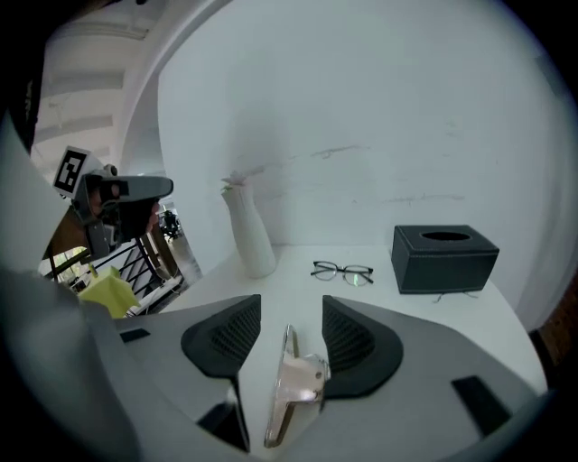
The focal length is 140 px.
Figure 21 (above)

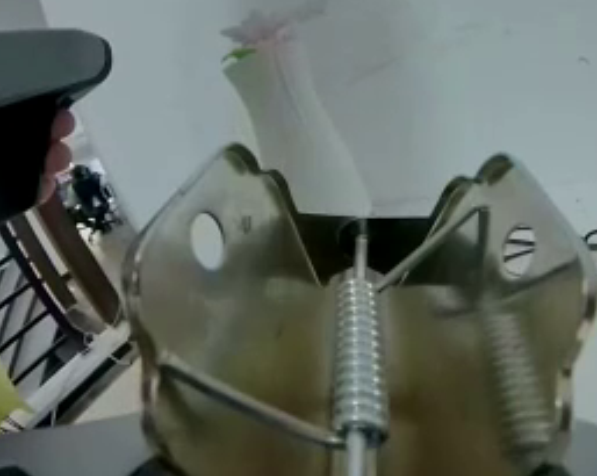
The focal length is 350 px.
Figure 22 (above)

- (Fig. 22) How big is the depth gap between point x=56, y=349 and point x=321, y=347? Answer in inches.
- Point x=56, y=349 is farther by 81.0 in.
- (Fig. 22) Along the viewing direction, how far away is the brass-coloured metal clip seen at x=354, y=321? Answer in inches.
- About 4.0 in.
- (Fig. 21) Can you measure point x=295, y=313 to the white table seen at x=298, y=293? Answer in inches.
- Looks like 2.0 in.
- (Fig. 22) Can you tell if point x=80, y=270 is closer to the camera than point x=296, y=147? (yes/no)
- No.
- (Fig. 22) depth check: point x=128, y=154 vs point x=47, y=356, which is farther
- point x=47, y=356
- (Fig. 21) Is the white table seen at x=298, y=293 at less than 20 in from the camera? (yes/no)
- Yes.
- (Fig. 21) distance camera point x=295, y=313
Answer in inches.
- The camera is 9.3 in from point x=295, y=313.
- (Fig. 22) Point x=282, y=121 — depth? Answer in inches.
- Roughly 11.6 in from the viewpoint.
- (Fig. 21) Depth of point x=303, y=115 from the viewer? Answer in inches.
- Around 12.9 in.
